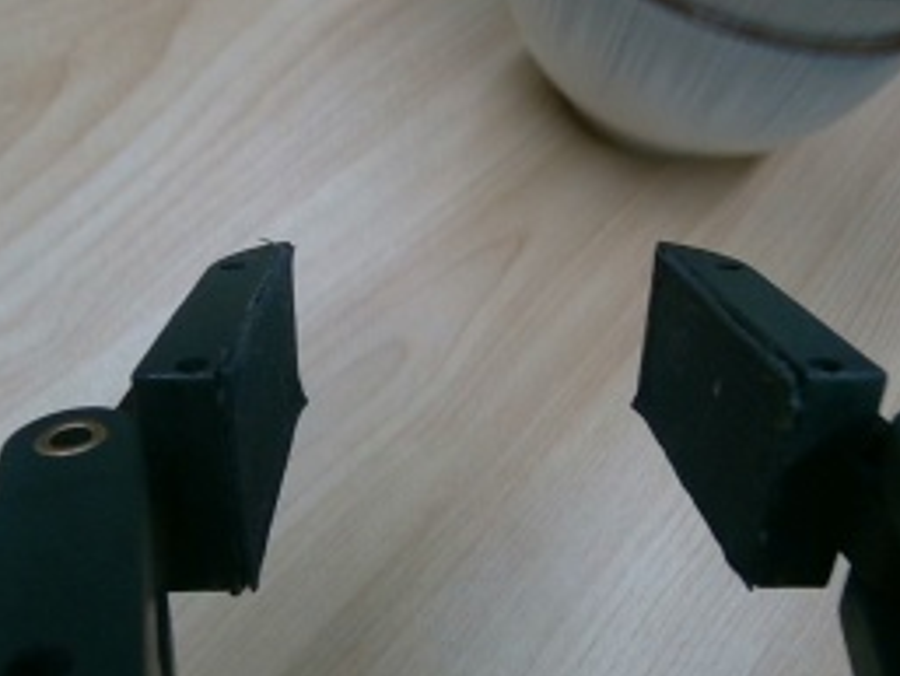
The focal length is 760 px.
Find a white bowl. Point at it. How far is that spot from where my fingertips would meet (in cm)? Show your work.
Where the fingertips would meet: at (461, 300), depth ≈ 10.8 cm
White bowl: at (698, 85), depth ≈ 18.2 cm
Forward = object depth - fingertip depth = 18.2 - 10.8 = 7.4 cm
Right of the fingertips ≈ 6.0 cm
Down from the fingertips ≈ -5.5 cm
Distance = sqrt(forward^2 + right^2 + down^2) = sqrt(7.4^2 + 6.0^2 + (-5.5)^2) = 11.0 cm
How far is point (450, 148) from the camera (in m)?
0.224
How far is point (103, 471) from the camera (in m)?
0.070
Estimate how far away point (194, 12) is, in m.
0.235
